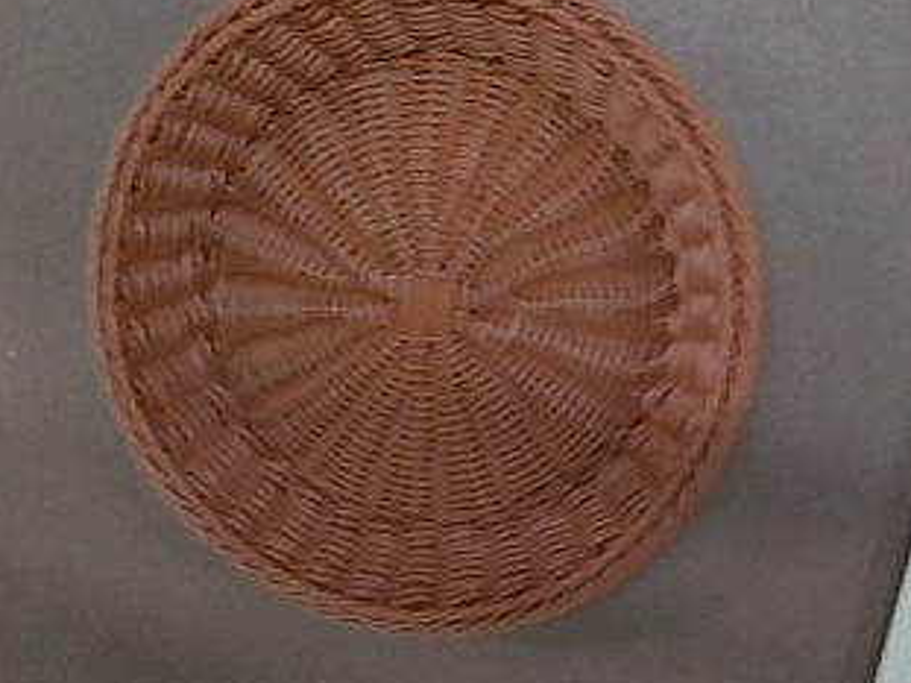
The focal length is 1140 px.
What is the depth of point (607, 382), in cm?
52.6
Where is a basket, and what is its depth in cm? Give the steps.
Pixel: (429, 291)
Opposite edges: (95, 291), (760, 291)
Apparent size = 760 - 95 = 665 px
Actual size ≈ 28.8 cm
Distance = focal length · actual size / apparent size = 1140 · 28.8 / 665 = 49.4 cm
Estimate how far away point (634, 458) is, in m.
0.521
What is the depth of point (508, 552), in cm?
53.9
